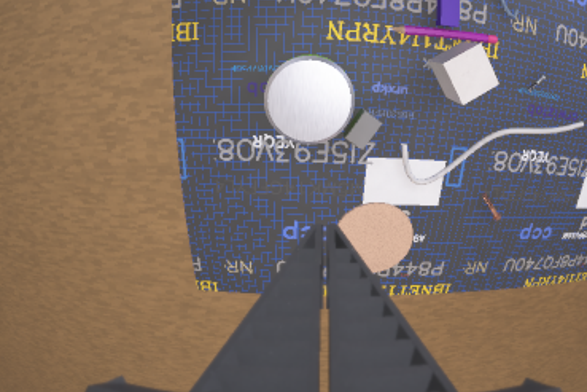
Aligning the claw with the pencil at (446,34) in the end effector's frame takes 12.1cm to the right and 7.6cm up.
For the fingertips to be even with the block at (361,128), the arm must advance 22.7cm.
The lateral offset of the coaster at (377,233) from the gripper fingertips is 6.3cm to the right.
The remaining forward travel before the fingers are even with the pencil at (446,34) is 24.6cm.
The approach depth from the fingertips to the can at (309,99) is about 21.2cm.
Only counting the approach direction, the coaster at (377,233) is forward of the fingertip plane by 24.1cm.
